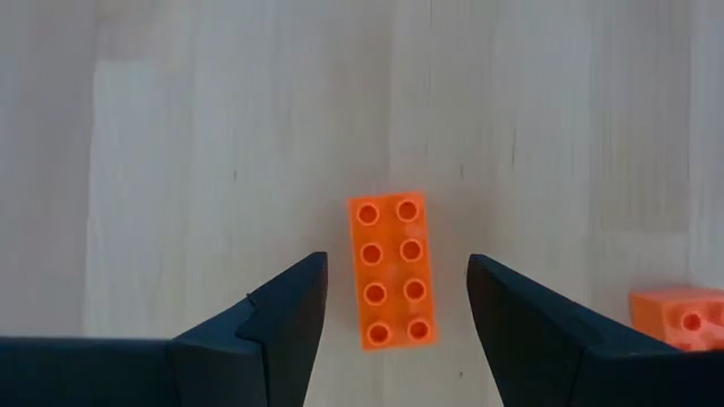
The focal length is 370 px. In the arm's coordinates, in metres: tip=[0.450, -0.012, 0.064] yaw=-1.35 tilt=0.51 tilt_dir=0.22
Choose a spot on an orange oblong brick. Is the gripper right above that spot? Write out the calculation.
Orange oblong brick: pixel (393, 268)
Going straight down, the gripper lands at: (390, 269)
Gap right in the image ≈ 0.001 m
Gap up in the image ≈ 0.001 m
Image right, in the arm's axes = (cos(yaw), sin(yaw)) = (cos(-1.35), sin(-1.35)) = (0.219, -0.976)
Image up, in the arm's axes = (-sin(yaw), cos(yaw)) = (0.976, 0.219)
Move = gap right × image right + gap up × image up = 0.001 × (0.219, -0.976) + 0.001 × (0.976, 0.219) = (0.001, -0.001) m
Target = tip + move = (0.450, -0.012) + (0.001, -0.001) = (0.451, -0.013) m
Distance to move = √(0.001² + (-0.001)²) = 0.001 m
Lined up (within 0.02 m)? 0.001 < 0.02, so yes
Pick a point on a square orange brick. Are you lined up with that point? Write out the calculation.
Square orange brick: pixel (681, 317)
Going straight down, the gripper lands at: (390, 269)
Gap right in the image ≈ 0.121 m
Gap up in the image ≈ -0.020 m
Image right, in the arm's axes = (cos(yaw), sin(yaw)) = (cos(-1.35), sin(-1.35)) = (0.219, -0.976)
Image up, in the arm's axes = (-sin(yaw), cos(yaw)) = (0.976, 0.219)
Move = gap right × image right + gap up × image up = 0.121 × (0.219, -0.976) + (-0.020) × (0.976, 0.219) = (0.007, -0.122) m
Target = tip + move = (0.450, -0.012) + (0.007, -0.122) = (0.457, -0.134) m
Distance to move = √(0.007² + (-0.122)²) = 0.122 m
Lined up (within 0.02 m)? 0.122 ≥ 0.02, so no
